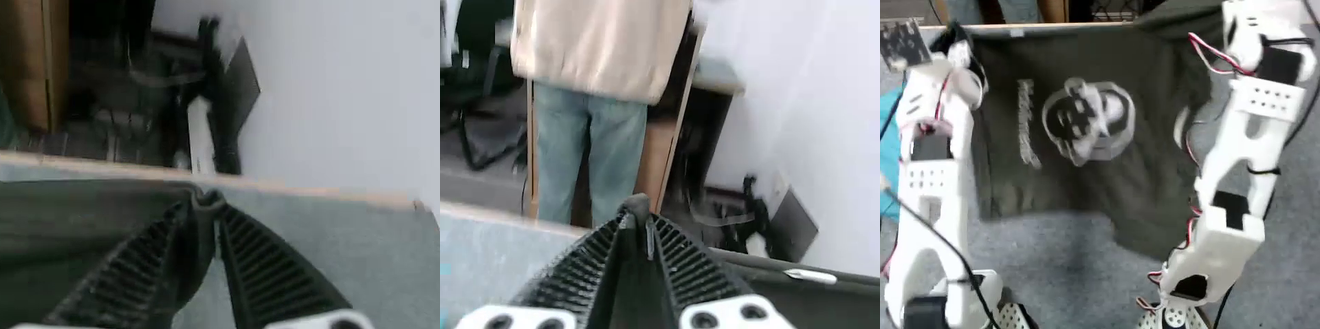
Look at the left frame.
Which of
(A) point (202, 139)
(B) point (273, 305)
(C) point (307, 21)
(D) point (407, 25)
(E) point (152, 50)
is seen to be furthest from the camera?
(E) point (152, 50)

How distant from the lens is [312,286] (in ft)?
0.295

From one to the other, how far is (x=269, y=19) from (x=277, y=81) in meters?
0.215

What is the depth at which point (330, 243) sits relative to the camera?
0.449m

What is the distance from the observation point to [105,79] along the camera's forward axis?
2075 millimetres

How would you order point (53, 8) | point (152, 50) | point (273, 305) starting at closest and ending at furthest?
point (273, 305) → point (53, 8) → point (152, 50)

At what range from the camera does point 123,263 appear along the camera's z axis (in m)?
0.096

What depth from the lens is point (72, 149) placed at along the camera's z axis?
177.7cm

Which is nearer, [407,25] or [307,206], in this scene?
[307,206]

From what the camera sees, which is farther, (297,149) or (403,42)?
(297,149)

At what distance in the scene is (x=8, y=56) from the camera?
1425 mm

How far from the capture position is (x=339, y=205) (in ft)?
1.610

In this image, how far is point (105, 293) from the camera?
0.291ft

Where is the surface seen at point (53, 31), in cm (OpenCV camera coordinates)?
(-61.1, -49.1, 142.0)

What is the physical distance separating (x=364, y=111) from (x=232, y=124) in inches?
29.93

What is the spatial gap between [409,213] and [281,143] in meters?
0.537

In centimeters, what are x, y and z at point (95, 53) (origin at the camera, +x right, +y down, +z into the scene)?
(-70.3, -62.8, 217.3)

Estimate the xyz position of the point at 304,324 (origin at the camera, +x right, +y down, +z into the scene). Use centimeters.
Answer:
(1.7, 3.2, 7.7)

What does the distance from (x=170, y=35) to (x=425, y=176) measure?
1.832 metres

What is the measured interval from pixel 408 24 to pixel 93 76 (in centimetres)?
176.7

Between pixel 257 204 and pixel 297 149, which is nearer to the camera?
pixel 257 204

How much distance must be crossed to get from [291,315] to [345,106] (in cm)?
73.2

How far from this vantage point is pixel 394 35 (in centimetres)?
64.6
